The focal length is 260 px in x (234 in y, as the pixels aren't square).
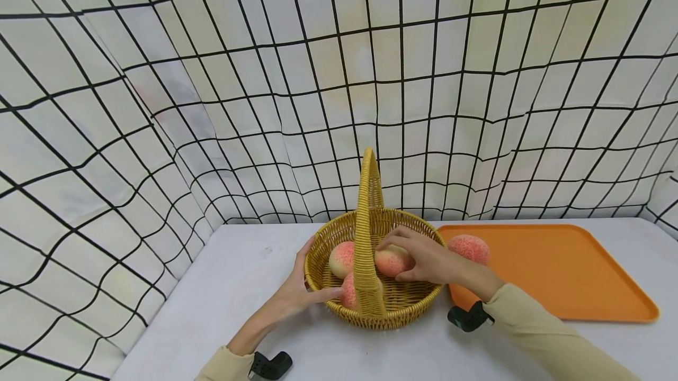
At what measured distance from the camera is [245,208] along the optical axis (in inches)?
26.87

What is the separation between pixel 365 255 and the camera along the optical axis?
0.925 feet

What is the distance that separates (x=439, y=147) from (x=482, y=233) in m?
0.225

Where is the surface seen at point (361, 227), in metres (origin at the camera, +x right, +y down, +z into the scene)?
(0.012, 0.045, 0.279)

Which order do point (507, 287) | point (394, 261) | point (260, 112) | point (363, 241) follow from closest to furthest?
point (363, 241) → point (507, 287) → point (394, 261) → point (260, 112)

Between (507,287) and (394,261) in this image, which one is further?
(394,261)

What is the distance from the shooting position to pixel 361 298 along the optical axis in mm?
322

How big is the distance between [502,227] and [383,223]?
0.269 meters

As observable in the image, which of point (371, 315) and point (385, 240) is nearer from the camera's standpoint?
point (371, 315)

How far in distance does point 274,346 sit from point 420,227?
13.48 inches

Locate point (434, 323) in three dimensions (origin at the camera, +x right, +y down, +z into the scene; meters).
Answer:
(0.138, 0.245, 0.426)

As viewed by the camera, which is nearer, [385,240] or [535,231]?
[385,240]

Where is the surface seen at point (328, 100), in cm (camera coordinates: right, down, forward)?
(-4.1, -18.4, 47.7)

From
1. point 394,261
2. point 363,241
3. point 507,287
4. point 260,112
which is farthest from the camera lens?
point 260,112

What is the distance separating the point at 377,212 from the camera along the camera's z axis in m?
0.554

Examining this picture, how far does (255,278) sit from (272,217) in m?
0.219

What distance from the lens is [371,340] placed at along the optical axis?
412 millimetres

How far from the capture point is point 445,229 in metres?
0.558

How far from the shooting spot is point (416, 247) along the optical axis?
40.3 centimetres

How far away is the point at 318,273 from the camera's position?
491 mm

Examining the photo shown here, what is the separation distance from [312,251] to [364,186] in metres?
0.249

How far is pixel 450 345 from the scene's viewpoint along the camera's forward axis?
0.389 metres

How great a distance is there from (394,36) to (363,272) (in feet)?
1.280
